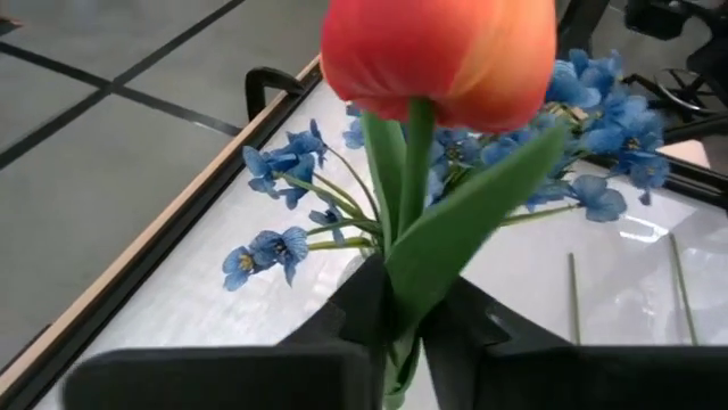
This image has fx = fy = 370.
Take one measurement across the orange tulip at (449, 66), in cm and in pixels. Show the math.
Physical size ~ 4.9 cm
Edge pixels: (322, 66), (552, 66)
Size in pixels = 552 - 322 = 230 px
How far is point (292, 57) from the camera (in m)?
2.201
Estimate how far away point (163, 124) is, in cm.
170.6
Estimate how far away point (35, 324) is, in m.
1.125
